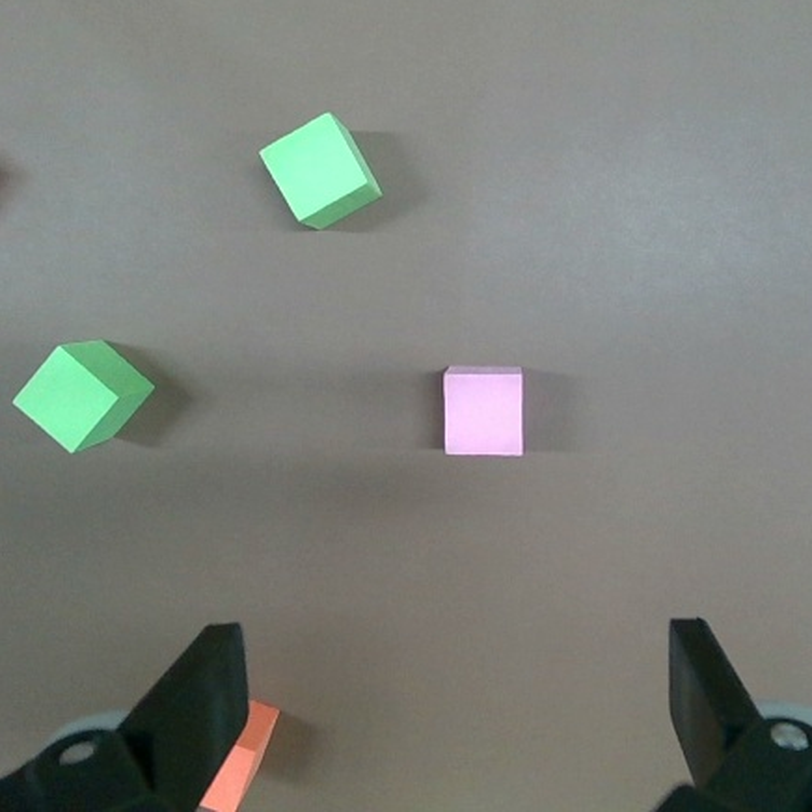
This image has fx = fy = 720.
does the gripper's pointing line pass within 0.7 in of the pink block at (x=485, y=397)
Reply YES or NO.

YES.

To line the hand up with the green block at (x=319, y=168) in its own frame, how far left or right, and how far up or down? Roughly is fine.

Shift 5 in to the left and 6 in up.

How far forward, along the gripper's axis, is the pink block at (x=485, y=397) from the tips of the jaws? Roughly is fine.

It's 15 in.

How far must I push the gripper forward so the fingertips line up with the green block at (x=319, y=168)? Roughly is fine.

Looks like 15 in.

